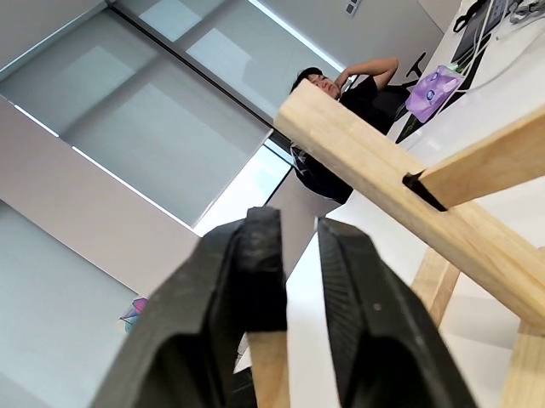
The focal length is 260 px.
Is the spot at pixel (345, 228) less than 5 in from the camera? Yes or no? yes
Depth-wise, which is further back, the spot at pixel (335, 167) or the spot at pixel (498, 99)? the spot at pixel (498, 99)
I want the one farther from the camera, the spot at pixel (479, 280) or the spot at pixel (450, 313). the spot at pixel (450, 313)
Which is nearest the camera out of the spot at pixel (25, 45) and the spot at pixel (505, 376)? the spot at pixel (505, 376)
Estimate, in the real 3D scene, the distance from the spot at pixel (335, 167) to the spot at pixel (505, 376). around 7.2 in
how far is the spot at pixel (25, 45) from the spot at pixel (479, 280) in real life around 95.3 in
